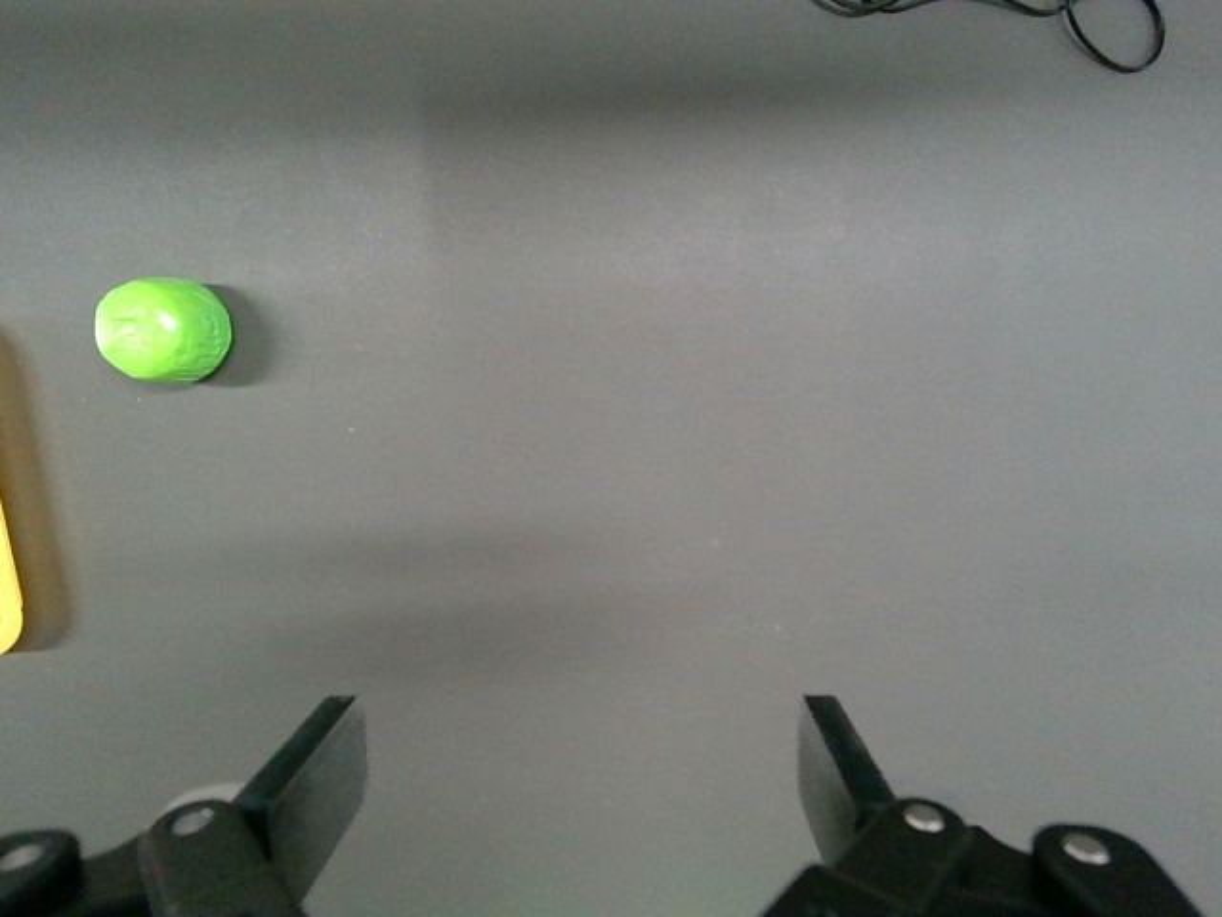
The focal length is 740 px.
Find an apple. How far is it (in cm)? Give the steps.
Pixel: (165, 331)
Edge pixels: (164, 277), (164, 383)
Span in pixels = 383 - 277 = 106 px
Actual span: about 7.2 cm
Distance from the camera = focal length * actual span / span in pixels = 740 * 7.2 / 106 = 50.3 cm
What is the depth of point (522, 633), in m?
0.594
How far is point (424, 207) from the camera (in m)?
0.535
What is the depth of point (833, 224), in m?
0.537
